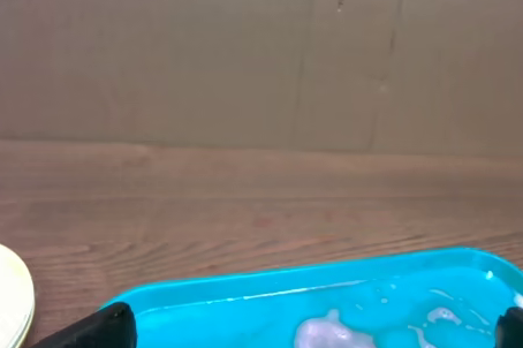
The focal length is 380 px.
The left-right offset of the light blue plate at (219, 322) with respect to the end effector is 7.9cm left.
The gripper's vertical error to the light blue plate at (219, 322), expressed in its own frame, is 15.6cm down.
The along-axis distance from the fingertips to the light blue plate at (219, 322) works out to 15.4cm.
